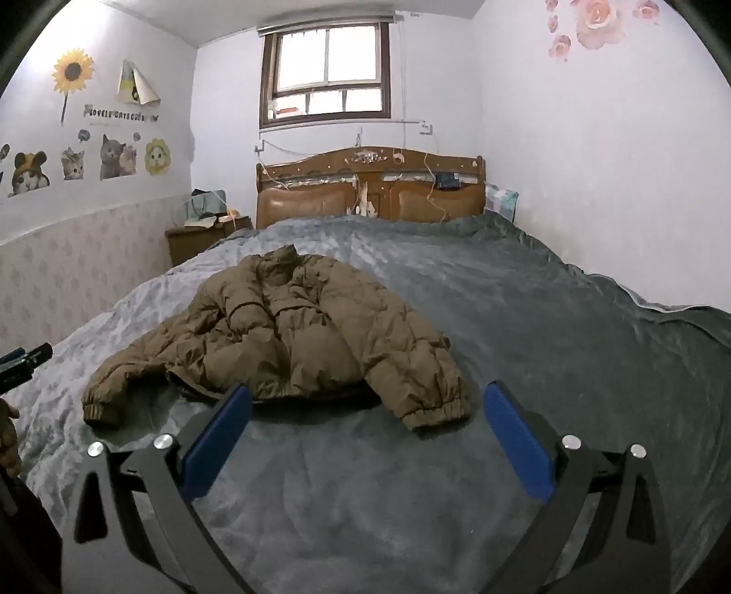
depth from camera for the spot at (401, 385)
1.2 ft.

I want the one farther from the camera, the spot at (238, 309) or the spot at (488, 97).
Looks like the spot at (488, 97).

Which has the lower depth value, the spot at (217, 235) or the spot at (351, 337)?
Going with the spot at (351, 337).

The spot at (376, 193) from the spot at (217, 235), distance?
Around 4.1 ft.

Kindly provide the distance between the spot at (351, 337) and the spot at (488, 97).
About 7.4 ft apart.

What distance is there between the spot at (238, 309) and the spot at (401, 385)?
About 1.0 ft apart.

